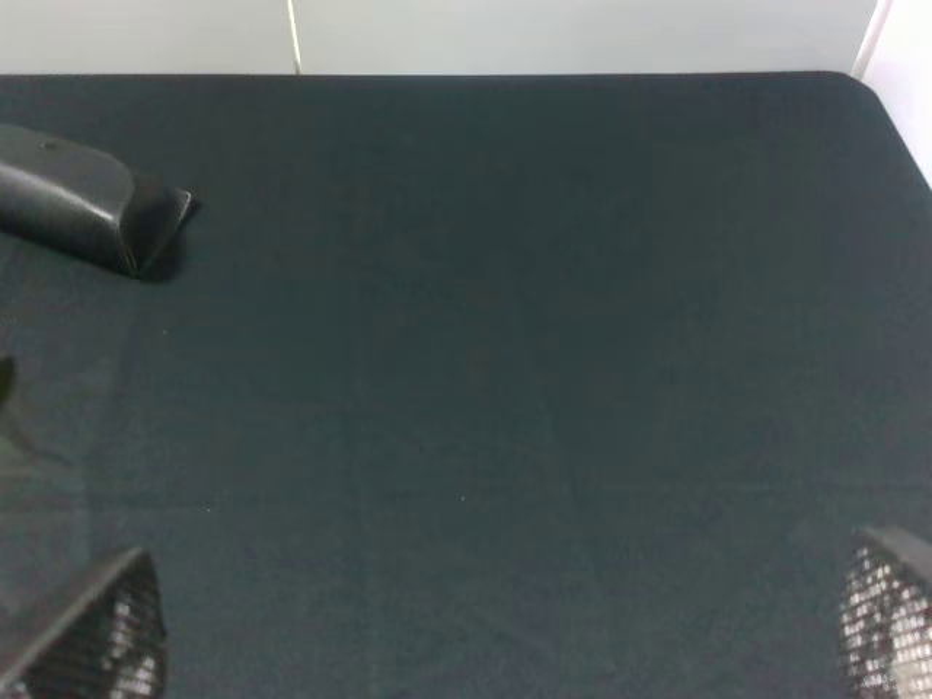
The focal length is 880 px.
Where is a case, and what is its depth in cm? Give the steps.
Pixel: (80, 197)
Endpoints: (66, 253), (103, 151)
Size in the image = √((103 − 66)² + (253 − 151)²) = 109 px
Real size ≈ 5.9 cm
Distance from the camera = focal length × real size / size in the image = 880 × 5.9 / 109 = 47.6 cm
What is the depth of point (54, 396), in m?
0.431
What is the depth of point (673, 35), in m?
0.646
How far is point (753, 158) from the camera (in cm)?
58.2
